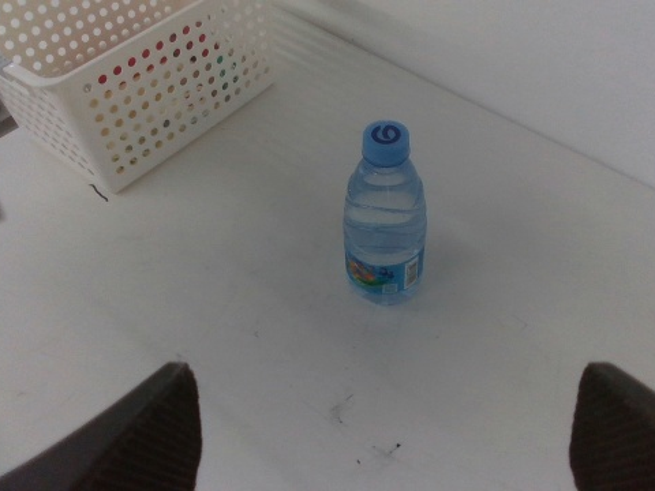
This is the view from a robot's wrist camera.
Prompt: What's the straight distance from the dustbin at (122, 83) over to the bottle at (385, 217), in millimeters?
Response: 273

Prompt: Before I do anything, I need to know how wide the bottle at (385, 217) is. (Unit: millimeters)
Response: 60

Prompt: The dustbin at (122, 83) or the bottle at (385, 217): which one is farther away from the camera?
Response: dustbin

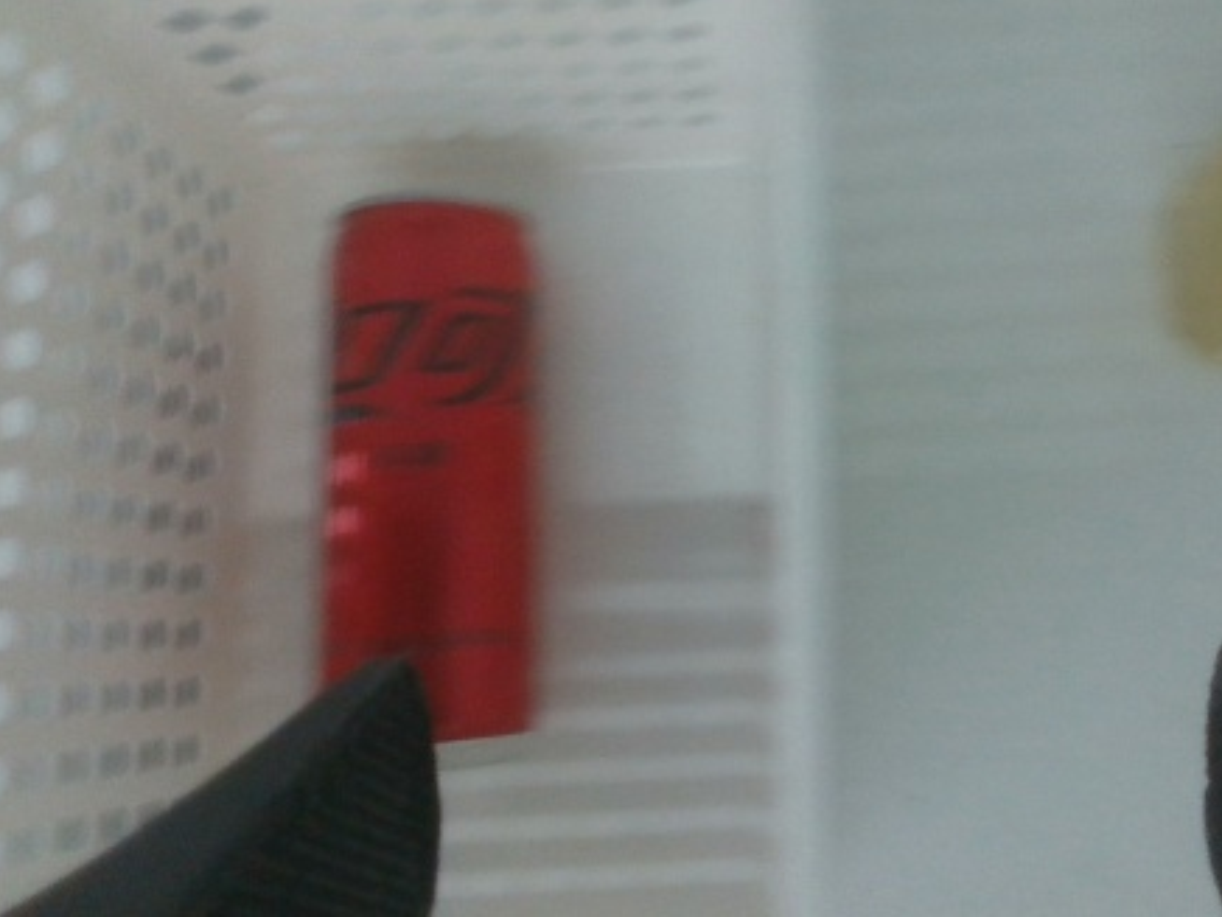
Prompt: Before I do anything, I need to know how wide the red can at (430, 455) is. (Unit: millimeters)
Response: 49

